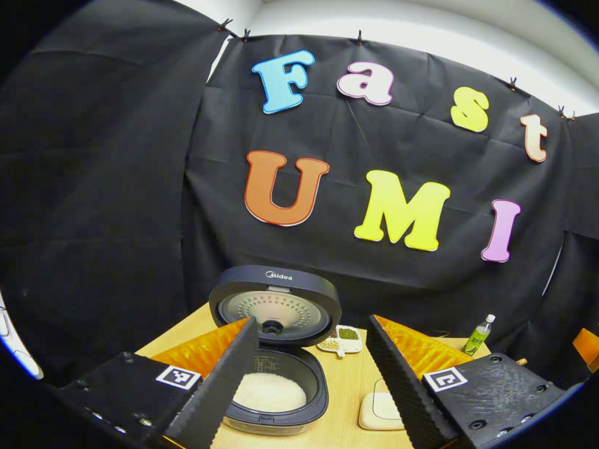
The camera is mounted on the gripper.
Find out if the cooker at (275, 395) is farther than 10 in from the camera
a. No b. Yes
b
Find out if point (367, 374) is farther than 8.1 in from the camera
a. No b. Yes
b
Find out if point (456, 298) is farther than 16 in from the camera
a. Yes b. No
a
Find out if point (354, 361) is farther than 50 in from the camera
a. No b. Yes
a
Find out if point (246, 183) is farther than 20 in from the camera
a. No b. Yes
b
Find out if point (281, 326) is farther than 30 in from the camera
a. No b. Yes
a
